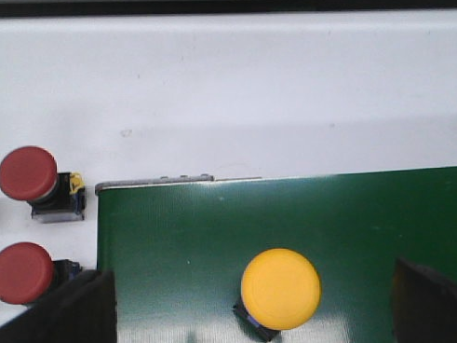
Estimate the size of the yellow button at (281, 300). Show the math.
True span ≈ 3.6 cm
Edges: (281, 249), (281, 329)
Span in pixels = 329 - 249 = 80 px
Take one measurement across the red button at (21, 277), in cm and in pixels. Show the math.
True span ≈ 3.6 cm
Edges: (21, 242), (21, 303)
Span in pixels = 303 - 242 = 61 px
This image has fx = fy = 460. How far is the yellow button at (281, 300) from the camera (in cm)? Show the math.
Distance = focal length * true span / span in pixels = 460 * 3.6 / 80 = 20.7 cm
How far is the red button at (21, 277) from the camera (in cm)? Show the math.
Distance = focal length * true span / span in pixels = 460 * 3.6 / 61 = 27.1 cm
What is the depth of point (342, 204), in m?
0.31
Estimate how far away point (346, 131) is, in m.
0.40
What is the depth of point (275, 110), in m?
0.41
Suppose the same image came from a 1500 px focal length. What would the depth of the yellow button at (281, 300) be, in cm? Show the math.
Distance = focal length * true span / span in pixels = 1500 * 3.6 / 80 = 67.5 cm
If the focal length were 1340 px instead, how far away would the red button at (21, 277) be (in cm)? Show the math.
Distance = focal length * true span / span in pixels = 1340 * 3.6 / 61 = 79.1 cm
